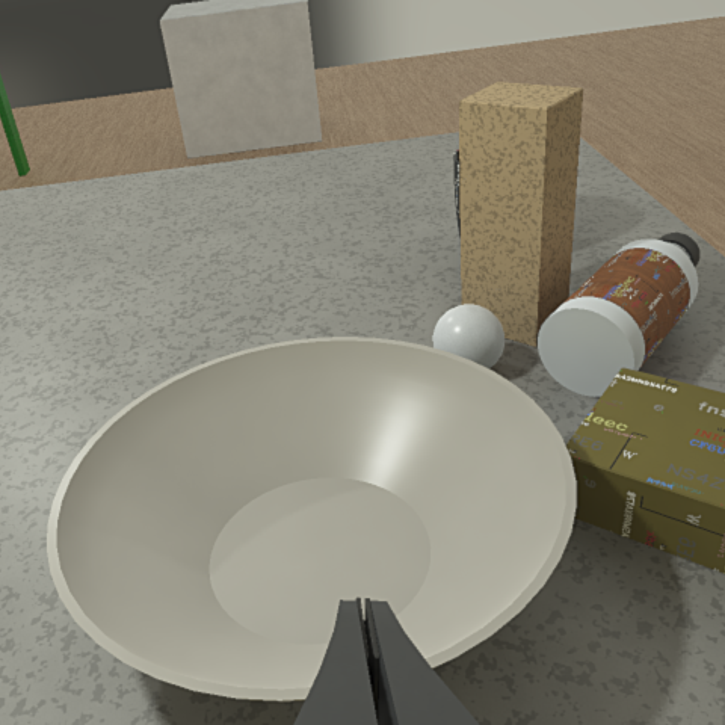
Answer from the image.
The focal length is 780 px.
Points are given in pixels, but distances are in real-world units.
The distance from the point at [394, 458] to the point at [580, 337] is 12.9 cm.
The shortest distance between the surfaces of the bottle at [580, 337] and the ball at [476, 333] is 2.0 cm.
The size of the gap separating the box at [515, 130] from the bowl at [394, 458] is 10.9 cm.
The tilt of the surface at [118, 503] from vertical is 47°.
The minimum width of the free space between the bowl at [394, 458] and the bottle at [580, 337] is 7.7 cm.
